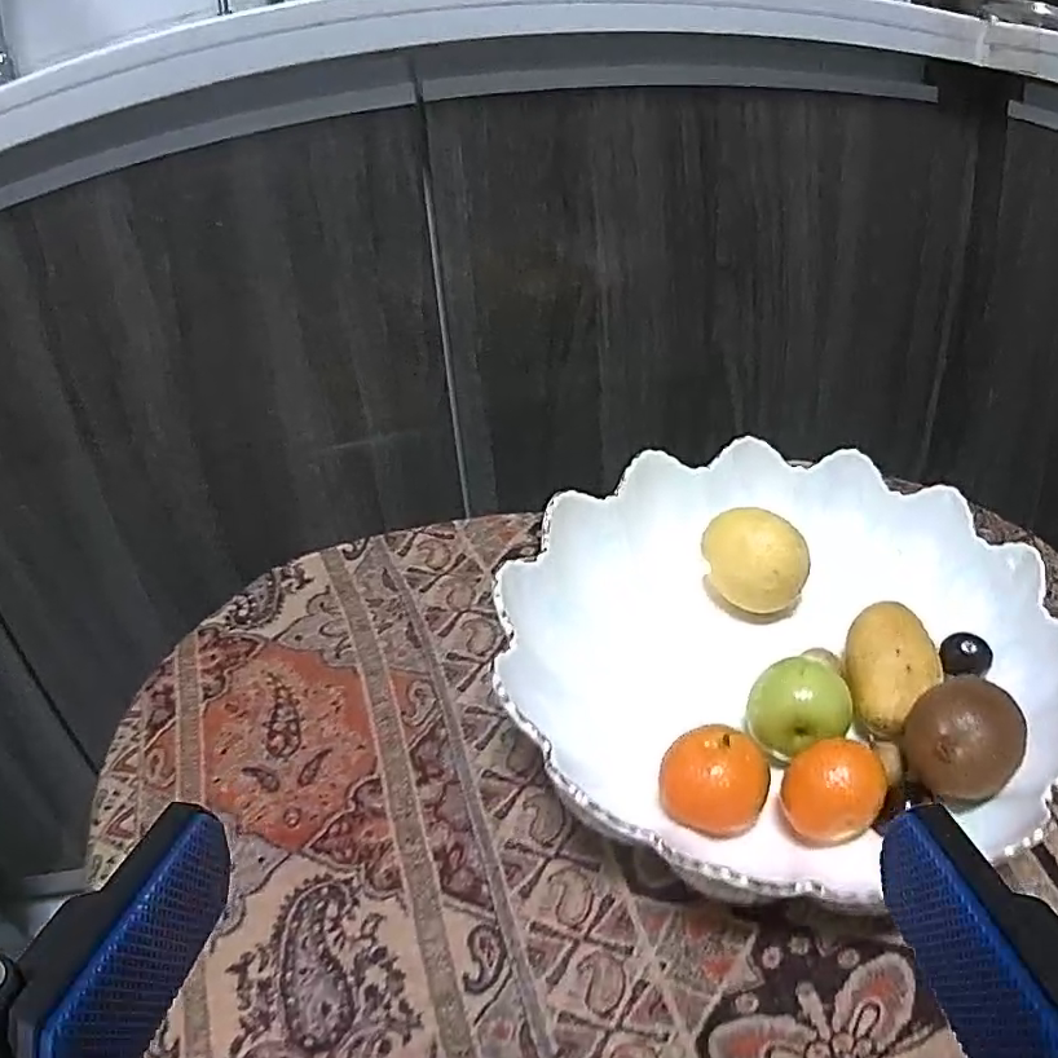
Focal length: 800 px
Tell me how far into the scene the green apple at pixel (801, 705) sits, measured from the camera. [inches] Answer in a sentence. The green apple at pixel (801, 705) lies at roughly 13.0 in from the camera.
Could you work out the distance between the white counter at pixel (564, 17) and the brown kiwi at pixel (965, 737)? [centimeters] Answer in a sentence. The real-world distance between the white counter at pixel (564, 17) and the brown kiwi at pixel (965, 737) is approximately 43.8 cm.
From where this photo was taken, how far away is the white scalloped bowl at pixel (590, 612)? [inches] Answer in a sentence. Along the camera's viewing axis, the white scalloped bowl at pixel (590, 612) is 15.8 in out.
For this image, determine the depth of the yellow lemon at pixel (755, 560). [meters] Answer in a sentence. The yellow lemon at pixel (755, 560) sits 0.402 m from the camera.
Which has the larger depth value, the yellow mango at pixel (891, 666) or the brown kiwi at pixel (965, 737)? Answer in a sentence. Of the yellow mango at pixel (891, 666) and the brown kiwi at pixel (965, 737), the more distant from the viewpoint is the yellow mango.
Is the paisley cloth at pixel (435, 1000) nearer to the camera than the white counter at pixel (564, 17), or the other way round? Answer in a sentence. Between the paisley cloth at pixel (435, 1000) and the white counter at pixel (564, 17), the nearer to the camera turns out to be the paisley cloth.
